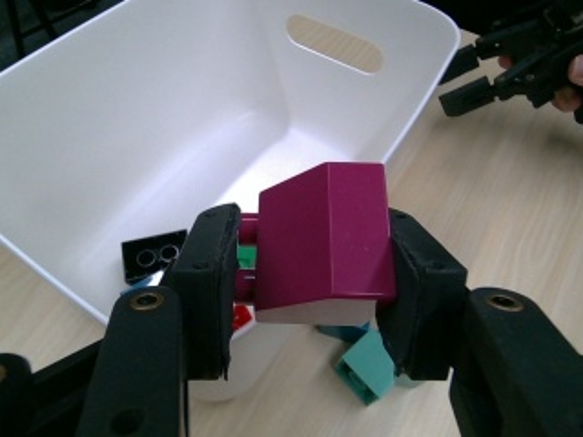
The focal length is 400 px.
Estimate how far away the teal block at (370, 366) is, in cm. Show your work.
Physical size ≈ 3.2 cm
Edges: (351, 347), (391, 387)
Size in pixels = √((391 - 351)² + (387 - 347)²) = 57 px
Distance = focal length · physical size / size in pixels = 400 · 3.2 / 57 = 22.5 cm
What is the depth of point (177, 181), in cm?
34.0
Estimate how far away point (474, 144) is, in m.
0.390
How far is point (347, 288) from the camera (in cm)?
8.4
